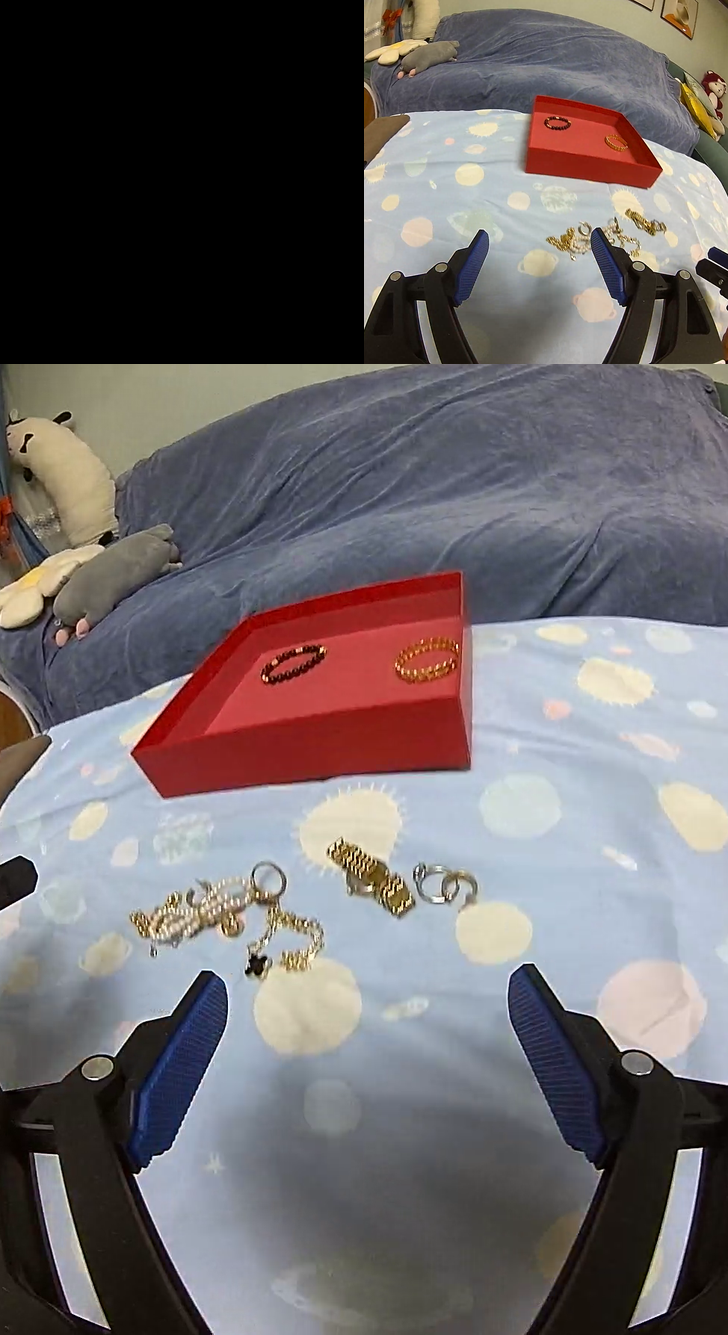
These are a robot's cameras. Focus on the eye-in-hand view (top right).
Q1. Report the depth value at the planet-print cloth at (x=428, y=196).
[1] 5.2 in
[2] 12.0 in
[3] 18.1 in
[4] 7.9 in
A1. [4] 7.9 in

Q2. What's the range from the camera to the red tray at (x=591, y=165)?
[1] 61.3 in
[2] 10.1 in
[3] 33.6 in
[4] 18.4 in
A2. [2] 10.1 in

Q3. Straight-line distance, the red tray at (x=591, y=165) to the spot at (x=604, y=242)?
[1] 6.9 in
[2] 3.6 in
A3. [1] 6.9 in

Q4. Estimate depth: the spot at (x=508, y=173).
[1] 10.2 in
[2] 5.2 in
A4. [1] 10.2 in

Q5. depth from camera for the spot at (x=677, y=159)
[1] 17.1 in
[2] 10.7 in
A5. [1] 17.1 in

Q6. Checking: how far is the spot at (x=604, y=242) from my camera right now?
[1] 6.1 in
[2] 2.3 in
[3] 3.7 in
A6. [3] 3.7 in

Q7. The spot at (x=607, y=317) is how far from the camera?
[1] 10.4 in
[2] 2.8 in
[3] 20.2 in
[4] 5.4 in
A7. [4] 5.4 in

